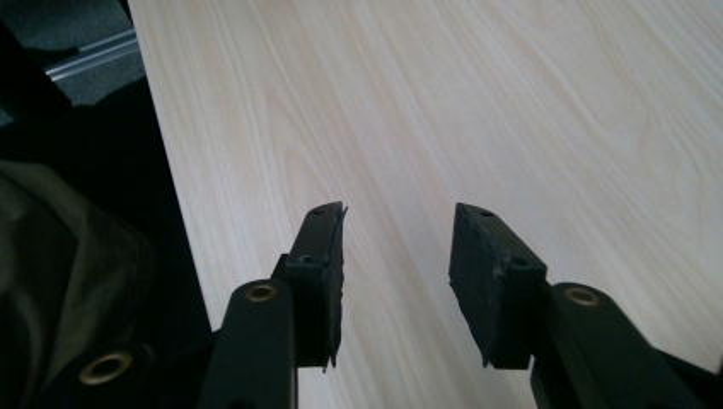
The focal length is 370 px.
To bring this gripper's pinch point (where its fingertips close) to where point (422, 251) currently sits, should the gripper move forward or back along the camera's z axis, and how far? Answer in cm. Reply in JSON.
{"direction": "forward", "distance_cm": 7.3}

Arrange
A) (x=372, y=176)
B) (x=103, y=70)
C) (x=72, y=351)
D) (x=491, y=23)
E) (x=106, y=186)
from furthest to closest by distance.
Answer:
(x=103, y=70), (x=106, y=186), (x=72, y=351), (x=491, y=23), (x=372, y=176)

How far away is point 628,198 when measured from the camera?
0.184 meters

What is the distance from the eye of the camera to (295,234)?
19.5 cm

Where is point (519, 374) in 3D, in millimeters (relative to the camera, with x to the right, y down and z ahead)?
(70, 76, 164)

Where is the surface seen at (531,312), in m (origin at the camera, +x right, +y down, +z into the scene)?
(0.033, 0.021, 0.072)

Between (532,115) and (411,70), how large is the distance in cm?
7.3

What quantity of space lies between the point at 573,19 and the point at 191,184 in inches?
9.66

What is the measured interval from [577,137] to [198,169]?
8.27 inches

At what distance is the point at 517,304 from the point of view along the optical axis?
72 millimetres

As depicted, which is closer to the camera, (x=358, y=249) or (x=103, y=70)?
(x=358, y=249)

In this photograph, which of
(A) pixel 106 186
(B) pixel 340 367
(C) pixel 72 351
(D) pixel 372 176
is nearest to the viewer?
(B) pixel 340 367

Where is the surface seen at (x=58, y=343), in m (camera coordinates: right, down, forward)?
(-0.203, 0.094, 0.247)

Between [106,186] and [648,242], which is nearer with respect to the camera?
[648,242]

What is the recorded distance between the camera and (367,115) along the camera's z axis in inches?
8.41

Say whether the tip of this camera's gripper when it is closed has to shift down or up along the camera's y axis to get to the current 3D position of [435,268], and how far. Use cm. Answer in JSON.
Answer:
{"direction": "down", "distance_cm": 2.5}

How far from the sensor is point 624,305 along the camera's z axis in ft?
0.554

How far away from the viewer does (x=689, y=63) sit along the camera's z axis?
0.204 meters

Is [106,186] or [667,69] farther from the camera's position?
[106,186]

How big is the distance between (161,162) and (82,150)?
6.9 cm

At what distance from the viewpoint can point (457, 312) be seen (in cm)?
17.5

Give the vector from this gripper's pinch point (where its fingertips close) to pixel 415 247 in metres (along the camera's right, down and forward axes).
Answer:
(0.018, 0.016, 0.074)

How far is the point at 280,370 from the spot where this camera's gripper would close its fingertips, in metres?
0.066

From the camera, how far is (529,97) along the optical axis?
8.16 inches

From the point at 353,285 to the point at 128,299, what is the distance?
20.6 cm

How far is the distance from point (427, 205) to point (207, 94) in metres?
0.151

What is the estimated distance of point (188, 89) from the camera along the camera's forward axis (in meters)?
0.232
